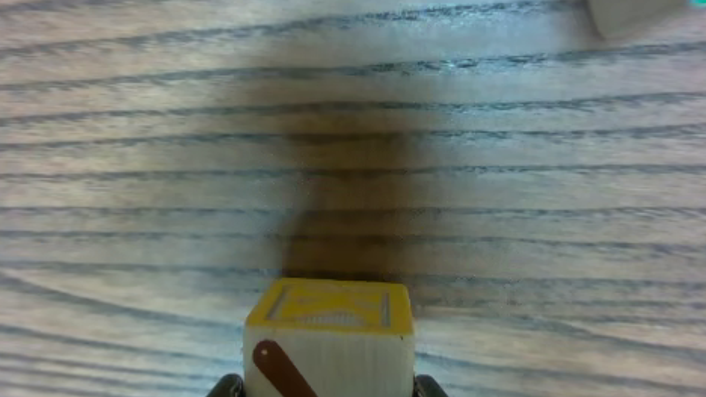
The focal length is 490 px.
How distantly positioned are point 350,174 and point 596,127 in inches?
2.09

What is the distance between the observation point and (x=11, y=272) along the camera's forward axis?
4.57 inches

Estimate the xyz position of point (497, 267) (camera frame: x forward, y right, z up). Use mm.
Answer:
(112, 33, -16)

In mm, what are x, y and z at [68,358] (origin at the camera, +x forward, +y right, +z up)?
(119, -73, -41)

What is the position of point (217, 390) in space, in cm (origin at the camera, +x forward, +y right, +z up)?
(8.2, -2.4, -3.3)

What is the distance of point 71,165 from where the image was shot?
0.366ft

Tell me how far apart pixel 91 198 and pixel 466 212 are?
88 mm

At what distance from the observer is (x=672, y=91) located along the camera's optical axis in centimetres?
10.6

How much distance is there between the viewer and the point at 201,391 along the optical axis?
0.120m

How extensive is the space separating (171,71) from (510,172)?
78 mm

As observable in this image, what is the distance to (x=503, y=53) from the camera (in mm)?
105

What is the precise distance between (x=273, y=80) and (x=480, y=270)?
0.063 m

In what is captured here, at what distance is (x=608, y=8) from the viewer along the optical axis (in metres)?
0.096

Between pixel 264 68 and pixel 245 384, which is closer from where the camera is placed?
pixel 245 384

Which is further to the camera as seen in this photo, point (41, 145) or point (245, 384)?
point (41, 145)

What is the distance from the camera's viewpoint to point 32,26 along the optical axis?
10.7cm

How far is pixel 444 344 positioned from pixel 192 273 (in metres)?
0.062

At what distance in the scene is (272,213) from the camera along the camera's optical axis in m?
0.112

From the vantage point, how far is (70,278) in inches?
4.56
